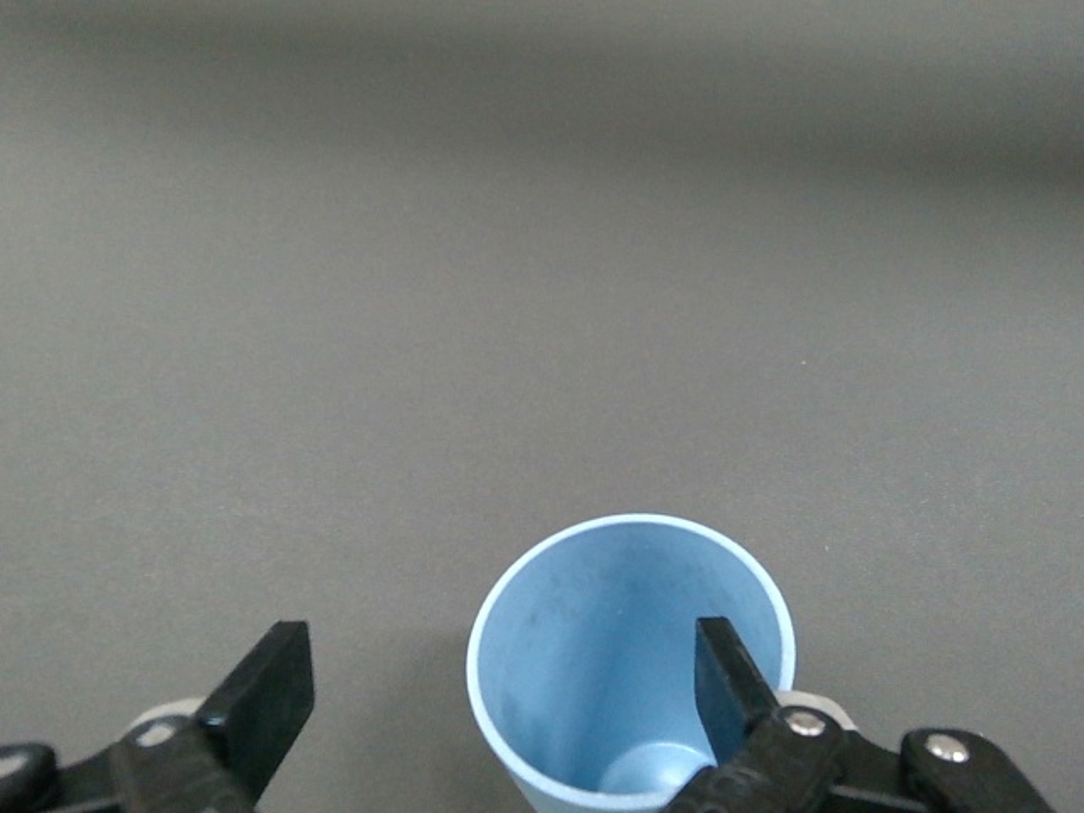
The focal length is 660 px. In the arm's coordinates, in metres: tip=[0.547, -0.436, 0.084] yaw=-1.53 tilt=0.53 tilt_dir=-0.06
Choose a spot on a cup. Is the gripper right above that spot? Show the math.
Cup: pixel (581, 647)
Where the gripper would land: (506, 666)
Offset right in the picture ≈ 0.022 m
Offset up in the picture ≈ 0.007 m
Picture right, in the arm's axes = (cos(yaw), sin(yaw)) = (cos(-1.53), sin(-1.53)) = (0.041, -0.999)
Picture up, in the arm's axes = (-sin(yaw), cos(yaw)) = (0.999, 0.041)
Move = offset right · picture right + offset up · picture up = 0.022 · (0.041, -0.999) + 0.007 · (0.999, 0.041) = (0.008, -0.022) m
Target = tip + move = (0.547, -0.436) + (0.008, -0.022) = (0.555, -0.458) m
Length of the move = √(0.008² + (-0.022)²) = 0.023 m
Lined up (within 0.02 m)? 0.023 ≥ 0.02, so no
